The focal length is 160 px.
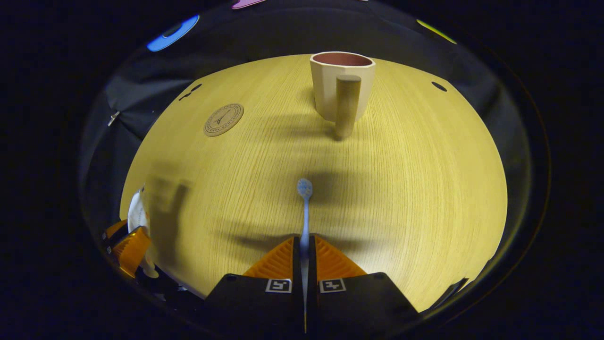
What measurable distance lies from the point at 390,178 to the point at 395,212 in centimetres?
4.6

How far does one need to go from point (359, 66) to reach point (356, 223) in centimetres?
19.3

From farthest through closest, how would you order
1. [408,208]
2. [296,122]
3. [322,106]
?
[296,122], [322,106], [408,208]

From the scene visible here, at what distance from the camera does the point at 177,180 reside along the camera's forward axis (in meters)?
0.206

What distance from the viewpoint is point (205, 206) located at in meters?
0.177

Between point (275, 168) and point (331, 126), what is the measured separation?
4.00 inches

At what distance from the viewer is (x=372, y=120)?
7.80 inches

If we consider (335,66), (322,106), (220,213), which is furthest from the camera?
(322,106)

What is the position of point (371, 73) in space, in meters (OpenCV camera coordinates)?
(0.084, -0.138, 0.131)

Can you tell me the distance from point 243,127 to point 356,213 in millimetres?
221

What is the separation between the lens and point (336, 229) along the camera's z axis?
145 mm

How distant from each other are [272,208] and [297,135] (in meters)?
0.114

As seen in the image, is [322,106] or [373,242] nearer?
[373,242]

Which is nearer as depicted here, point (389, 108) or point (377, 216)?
point (377, 216)

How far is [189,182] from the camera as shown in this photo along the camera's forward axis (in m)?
0.199

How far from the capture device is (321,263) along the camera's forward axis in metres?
0.091

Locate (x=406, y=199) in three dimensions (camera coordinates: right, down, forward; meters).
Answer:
(0.122, 0.032, 0.145)

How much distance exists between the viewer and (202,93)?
1.146 ft

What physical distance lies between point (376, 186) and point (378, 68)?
383 millimetres

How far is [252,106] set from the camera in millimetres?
252

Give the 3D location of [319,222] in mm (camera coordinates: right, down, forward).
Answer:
(18, 56, 151)

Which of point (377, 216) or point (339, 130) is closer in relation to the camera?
point (377, 216)

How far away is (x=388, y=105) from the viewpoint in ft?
0.685
